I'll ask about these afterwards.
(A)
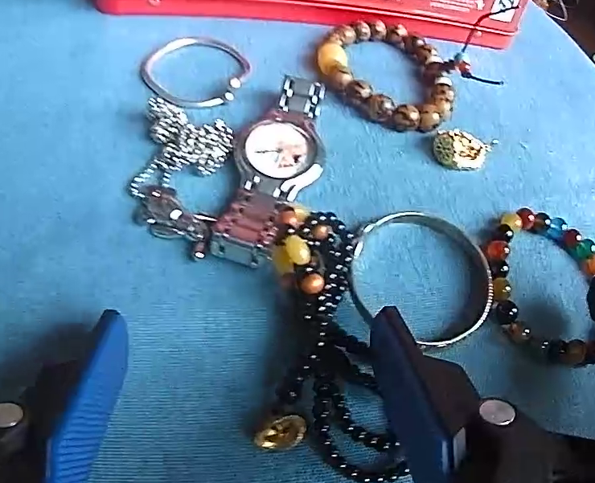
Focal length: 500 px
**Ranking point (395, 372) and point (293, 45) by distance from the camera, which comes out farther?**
point (293, 45)

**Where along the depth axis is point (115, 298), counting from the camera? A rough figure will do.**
approx. 13 centimeters

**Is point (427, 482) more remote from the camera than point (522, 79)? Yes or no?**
no

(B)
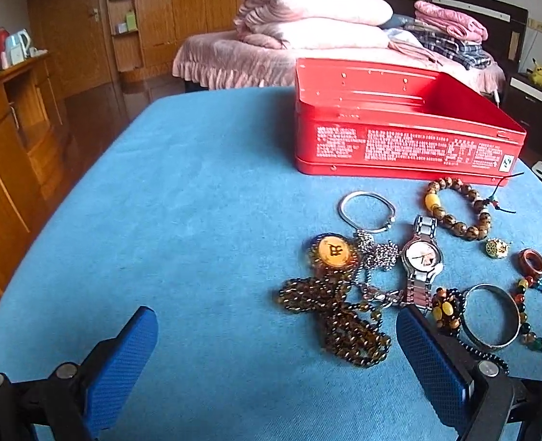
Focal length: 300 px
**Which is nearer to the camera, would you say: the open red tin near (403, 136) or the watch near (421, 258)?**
the watch

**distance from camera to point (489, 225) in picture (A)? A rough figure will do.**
approx. 17 centimeters

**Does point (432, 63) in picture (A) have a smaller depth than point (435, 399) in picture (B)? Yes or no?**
no

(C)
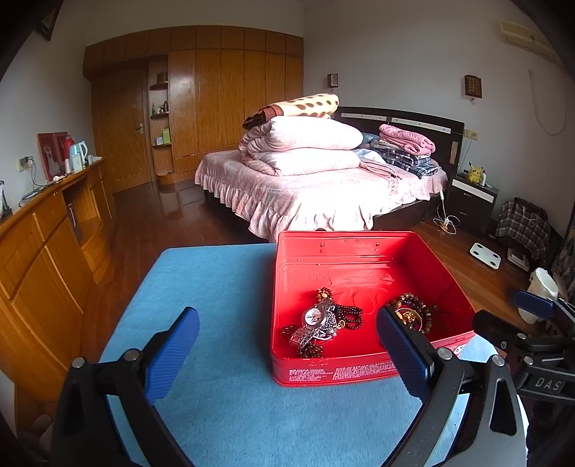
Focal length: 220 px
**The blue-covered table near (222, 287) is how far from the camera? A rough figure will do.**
approx. 33 centimeters

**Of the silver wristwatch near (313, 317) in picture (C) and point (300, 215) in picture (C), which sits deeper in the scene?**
point (300, 215) in picture (C)

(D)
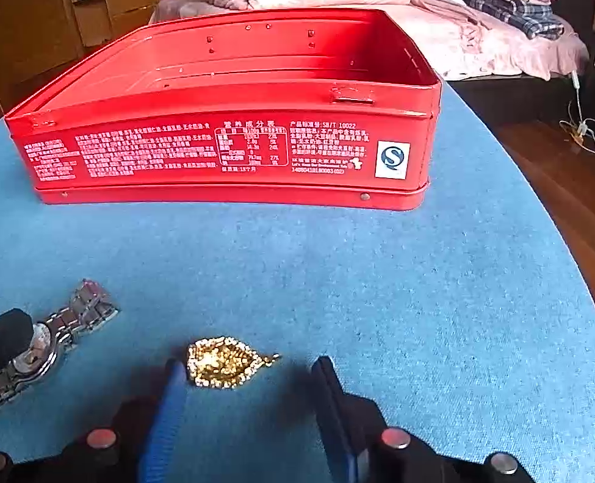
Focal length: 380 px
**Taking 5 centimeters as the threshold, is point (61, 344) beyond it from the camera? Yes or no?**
yes

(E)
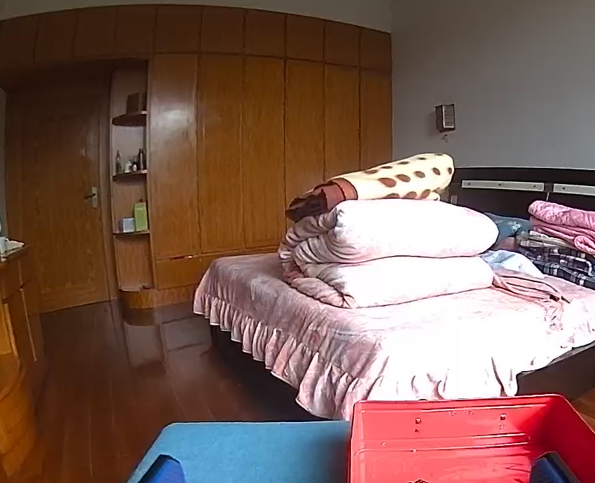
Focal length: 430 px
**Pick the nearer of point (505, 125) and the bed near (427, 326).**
the bed near (427, 326)

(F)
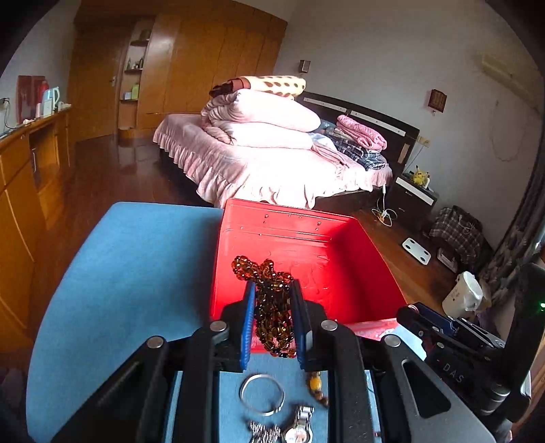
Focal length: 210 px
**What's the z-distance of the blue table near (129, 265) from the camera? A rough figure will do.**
approx. 25 centimeters

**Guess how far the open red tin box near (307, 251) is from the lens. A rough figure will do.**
approx. 37 centimeters

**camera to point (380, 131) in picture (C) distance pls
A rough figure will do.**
approx. 154 centimeters

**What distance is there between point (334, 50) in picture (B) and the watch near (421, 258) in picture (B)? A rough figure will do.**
approx. 117 centimeters

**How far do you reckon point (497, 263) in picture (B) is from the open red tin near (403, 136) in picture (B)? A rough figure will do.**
approx. 13 centimeters

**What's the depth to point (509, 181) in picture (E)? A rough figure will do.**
approx. 280 centimeters

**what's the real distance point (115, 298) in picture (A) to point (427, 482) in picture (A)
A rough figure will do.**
approx. 9 centimeters

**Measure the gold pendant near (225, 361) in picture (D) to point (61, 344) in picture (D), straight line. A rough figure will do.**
approx. 7 centimeters

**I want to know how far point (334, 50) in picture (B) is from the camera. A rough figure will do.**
approx. 107 centimeters

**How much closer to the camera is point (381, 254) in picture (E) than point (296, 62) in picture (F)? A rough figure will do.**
135 centimeters

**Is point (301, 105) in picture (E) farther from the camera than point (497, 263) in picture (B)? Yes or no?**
yes

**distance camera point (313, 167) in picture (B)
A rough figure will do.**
approx. 26 centimeters

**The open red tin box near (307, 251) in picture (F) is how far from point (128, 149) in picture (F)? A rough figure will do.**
approx. 275 centimeters

